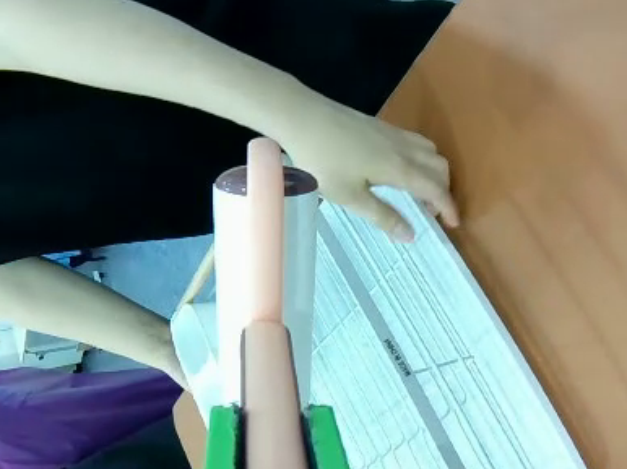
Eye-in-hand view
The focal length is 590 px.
The distance from the camera to point <83, 236> is 60.6 cm.
The distance from the camera to point <265, 275> is 20.6 cm.
The distance from the camera to point <619, 351> is 40.7 cm.
The distance from the camera to point <406, 112> is 56.5 cm.
The distance from the camera to point <505, 83> is 47.2 cm.
